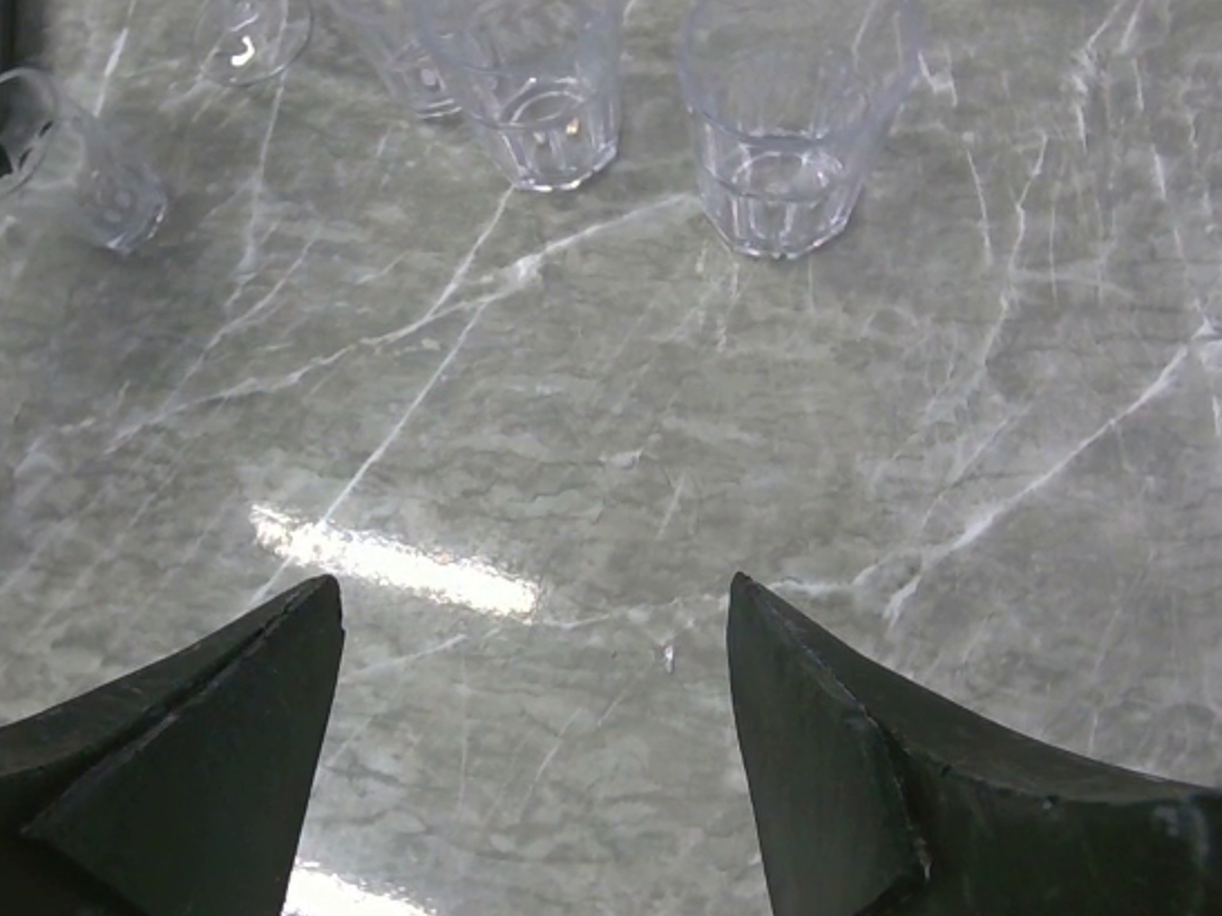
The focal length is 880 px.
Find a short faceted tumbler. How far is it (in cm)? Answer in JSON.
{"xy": [521, 36], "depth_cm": 44.1}
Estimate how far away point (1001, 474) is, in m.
0.34
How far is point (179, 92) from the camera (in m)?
0.47
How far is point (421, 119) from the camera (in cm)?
43.8
